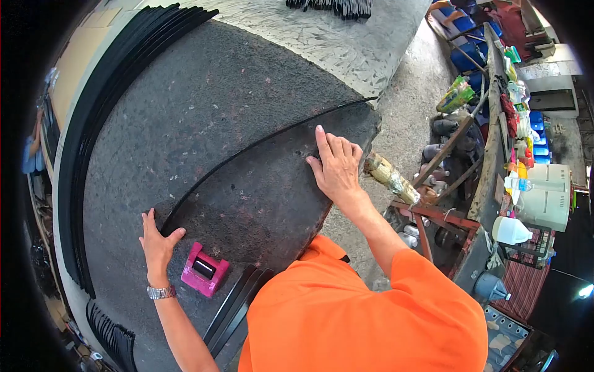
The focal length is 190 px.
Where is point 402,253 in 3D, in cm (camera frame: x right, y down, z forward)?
(17.2, 12.1, 33.2)

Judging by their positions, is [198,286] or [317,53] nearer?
[198,286]

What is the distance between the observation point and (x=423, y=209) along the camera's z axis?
111.2cm

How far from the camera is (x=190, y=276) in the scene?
0.345 meters

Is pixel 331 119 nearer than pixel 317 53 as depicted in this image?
Yes

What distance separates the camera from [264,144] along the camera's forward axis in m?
0.389

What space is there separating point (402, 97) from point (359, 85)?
115.1 centimetres

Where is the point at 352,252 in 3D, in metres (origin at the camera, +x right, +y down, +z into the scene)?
(0.289, 0.461, 1.388)

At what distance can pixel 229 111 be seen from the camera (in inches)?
14.20

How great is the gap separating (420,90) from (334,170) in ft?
5.325

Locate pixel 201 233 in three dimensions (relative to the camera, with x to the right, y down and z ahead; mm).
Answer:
(-260, 96, 376)

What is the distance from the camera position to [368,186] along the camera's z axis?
4.415 feet

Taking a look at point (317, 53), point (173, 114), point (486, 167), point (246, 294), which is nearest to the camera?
point (173, 114)

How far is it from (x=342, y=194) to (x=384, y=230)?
11.5cm

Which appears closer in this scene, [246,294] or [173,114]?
[173,114]

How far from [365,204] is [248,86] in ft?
1.188

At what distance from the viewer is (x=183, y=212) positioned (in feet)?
1.187

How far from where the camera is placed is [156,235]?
29.0 centimetres

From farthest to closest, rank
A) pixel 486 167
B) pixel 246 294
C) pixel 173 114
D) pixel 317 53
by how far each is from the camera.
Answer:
pixel 486 167, pixel 317 53, pixel 246 294, pixel 173 114

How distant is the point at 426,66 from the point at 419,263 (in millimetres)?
1966

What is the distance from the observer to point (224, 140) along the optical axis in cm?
36.7

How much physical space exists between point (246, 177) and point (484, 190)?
42.65 inches

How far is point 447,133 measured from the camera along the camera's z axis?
1.303 meters
